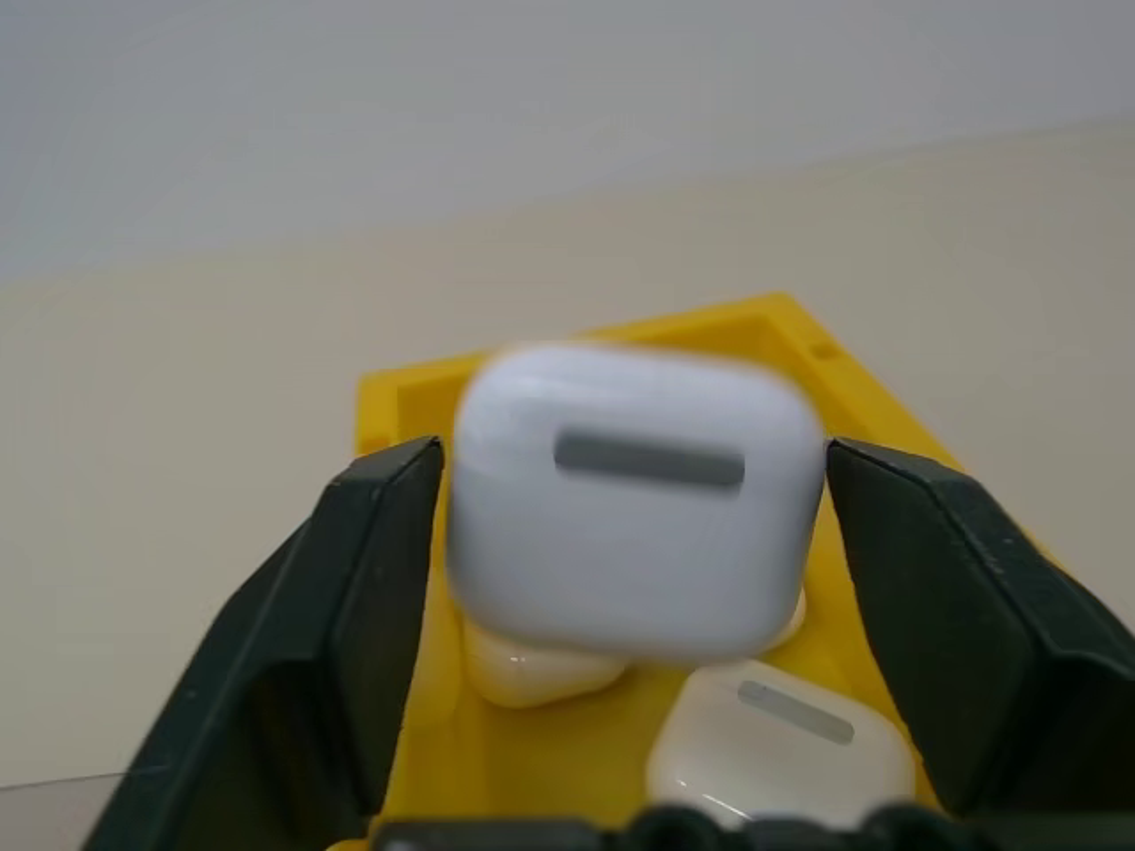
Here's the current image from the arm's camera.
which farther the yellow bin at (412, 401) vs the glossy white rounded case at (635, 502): the yellow bin
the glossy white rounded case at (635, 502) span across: 47 mm
